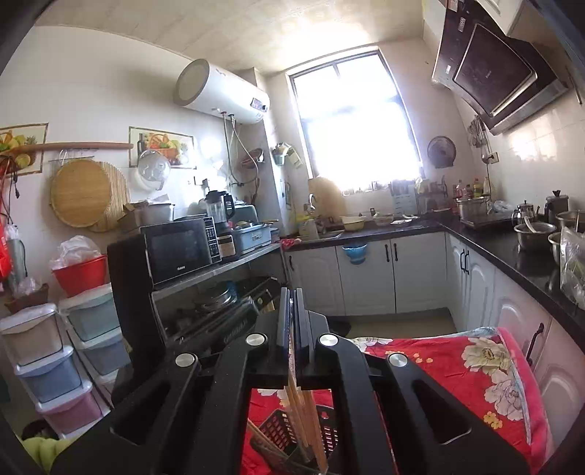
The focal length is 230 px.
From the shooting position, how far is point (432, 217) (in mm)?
1565

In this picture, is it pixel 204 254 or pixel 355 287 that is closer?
pixel 204 254

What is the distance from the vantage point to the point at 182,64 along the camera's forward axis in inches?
53.95

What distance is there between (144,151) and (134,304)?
58.47 inches

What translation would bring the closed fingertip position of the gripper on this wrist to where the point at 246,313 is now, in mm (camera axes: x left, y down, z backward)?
(29, 10, -8)

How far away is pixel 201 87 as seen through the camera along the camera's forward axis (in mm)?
1210

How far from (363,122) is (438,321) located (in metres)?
1.930

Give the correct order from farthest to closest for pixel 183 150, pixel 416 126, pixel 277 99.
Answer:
pixel 277 99 → pixel 416 126 → pixel 183 150

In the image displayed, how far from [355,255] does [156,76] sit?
204.6cm

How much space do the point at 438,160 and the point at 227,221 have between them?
6.032ft

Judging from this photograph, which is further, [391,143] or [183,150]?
[391,143]

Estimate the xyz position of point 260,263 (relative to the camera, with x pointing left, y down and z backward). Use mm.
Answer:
(265, 203, -1927)

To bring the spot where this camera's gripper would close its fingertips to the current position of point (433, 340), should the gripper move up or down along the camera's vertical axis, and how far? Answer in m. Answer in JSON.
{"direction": "down", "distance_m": 0.229}

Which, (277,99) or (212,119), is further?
(277,99)

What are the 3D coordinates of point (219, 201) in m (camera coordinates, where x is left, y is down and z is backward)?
(0.440, -0.240, -1.320)

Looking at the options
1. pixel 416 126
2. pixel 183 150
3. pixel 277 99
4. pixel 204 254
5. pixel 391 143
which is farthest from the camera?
pixel 277 99

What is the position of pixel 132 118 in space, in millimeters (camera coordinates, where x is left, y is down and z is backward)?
(1039, -797, -1038)

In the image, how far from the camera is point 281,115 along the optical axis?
7.230 feet

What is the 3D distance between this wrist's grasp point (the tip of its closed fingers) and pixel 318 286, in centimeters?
167.0

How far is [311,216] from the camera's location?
6.879 feet

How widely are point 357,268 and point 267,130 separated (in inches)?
60.46

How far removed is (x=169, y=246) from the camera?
0.928 meters

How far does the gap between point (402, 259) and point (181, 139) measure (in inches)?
72.67

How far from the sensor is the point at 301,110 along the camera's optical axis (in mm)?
2231

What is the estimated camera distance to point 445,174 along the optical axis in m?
1.600

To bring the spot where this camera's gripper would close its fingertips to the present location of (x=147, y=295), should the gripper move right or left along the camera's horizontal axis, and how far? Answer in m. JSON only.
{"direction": "left", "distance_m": 0.086}

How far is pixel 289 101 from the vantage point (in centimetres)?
214.6
